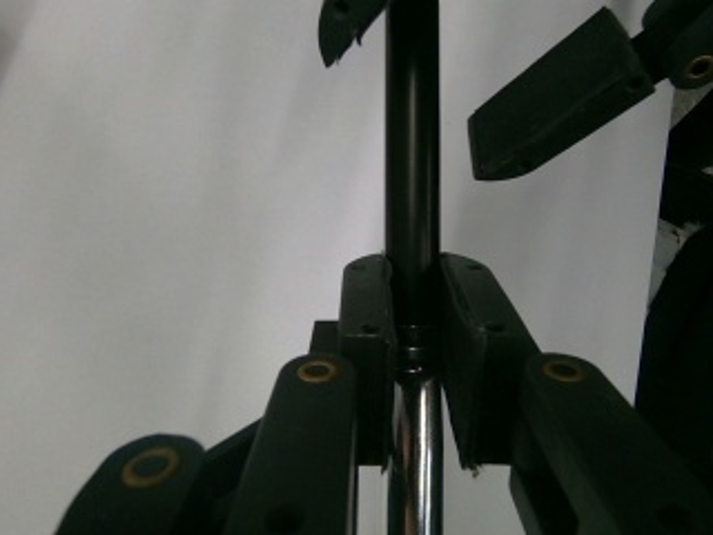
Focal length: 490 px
> Distance of the thin black pen @ (411, 143) from camera < 1 in? Answer yes or no.
no
> Which sits further from the lens, the spot at pixel (375, 174) or the spot at pixel (321, 397)?
spot at pixel (375, 174)
> Please report the distance between the lens and the spot at pixel (573, 310). Use inches. Digits only.
8.2
> Verify: the spot at pixel (489, 259) has smaller depth from the camera than the spot at pixel (324, 373). Answer yes or no.
no
> Tell me if the spot at pixel (252, 290) is nearer to the camera than 4 in. Answer yes or no.
no
> how far between the spot at pixel (375, 174) and the thin black pen @ (411, 143)
Use inches. Digits only.
5.0
> Along the viewing direction, how far away is the spot at pixel (665, 54) in inches? Digits only.
3.6
